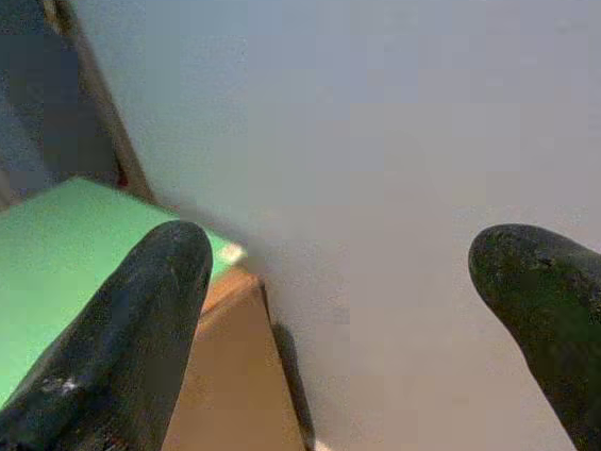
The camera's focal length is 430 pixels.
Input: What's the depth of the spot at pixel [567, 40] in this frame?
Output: 19.0 centimetres
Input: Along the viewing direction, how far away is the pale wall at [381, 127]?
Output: 29.7 centimetres
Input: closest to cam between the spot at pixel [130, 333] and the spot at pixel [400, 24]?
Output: the spot at pixel [130, 333]
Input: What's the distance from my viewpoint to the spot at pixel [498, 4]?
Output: 20.3 centimetres
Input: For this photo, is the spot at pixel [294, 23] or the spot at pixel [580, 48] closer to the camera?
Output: the spot at pixel [580, 48]
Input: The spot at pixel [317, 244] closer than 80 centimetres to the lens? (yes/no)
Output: yes
